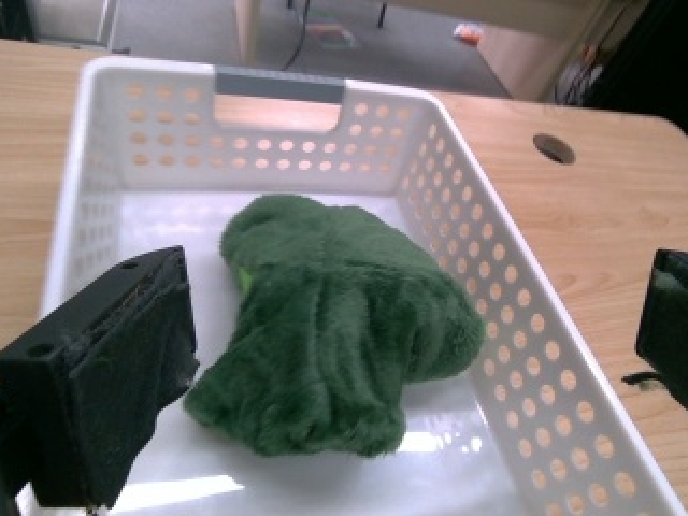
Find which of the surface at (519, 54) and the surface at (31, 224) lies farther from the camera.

surface at (519, 54)

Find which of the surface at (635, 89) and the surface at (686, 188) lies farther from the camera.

surface at (635, 89)

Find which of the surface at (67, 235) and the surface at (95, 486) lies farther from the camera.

surface at (67, 235)

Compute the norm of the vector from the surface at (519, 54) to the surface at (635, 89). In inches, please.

32

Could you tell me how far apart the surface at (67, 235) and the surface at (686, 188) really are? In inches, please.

23

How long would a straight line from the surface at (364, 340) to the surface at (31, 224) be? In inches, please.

8

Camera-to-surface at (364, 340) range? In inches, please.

8

